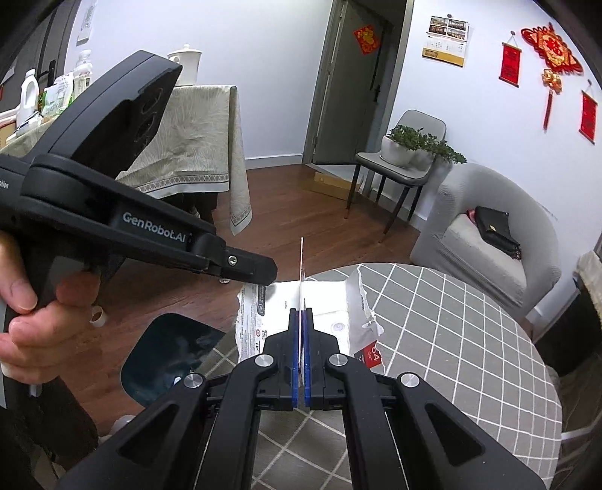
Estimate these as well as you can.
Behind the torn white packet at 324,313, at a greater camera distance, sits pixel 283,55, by 130 cm.
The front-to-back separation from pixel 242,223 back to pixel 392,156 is 54 cm.
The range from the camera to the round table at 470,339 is 22 cm.
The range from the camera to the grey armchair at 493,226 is 86 cm.
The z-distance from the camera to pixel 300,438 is 13 cm.
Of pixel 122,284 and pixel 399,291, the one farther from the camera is pixel 122,284.
